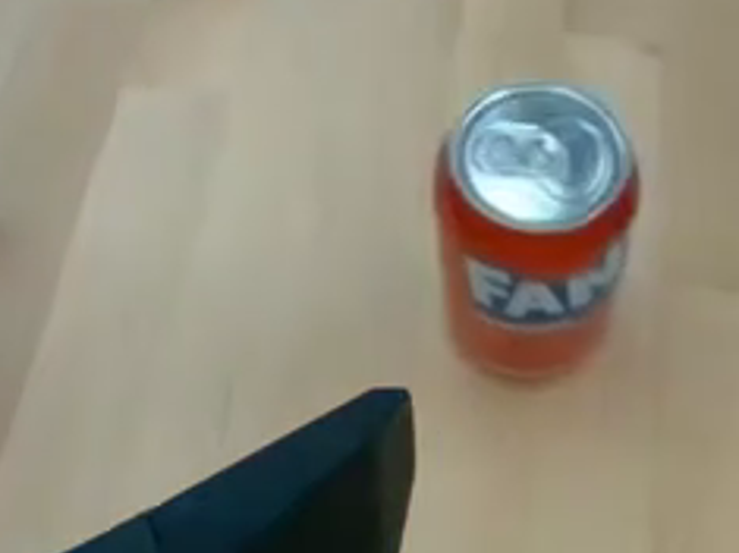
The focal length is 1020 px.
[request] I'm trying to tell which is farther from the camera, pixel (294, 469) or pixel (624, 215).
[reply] Pixel (624, 215)
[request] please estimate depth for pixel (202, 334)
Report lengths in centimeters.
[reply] Approximately 42.4 centimetres
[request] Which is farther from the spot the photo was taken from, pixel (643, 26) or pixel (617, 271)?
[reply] Pixel (643, 26)
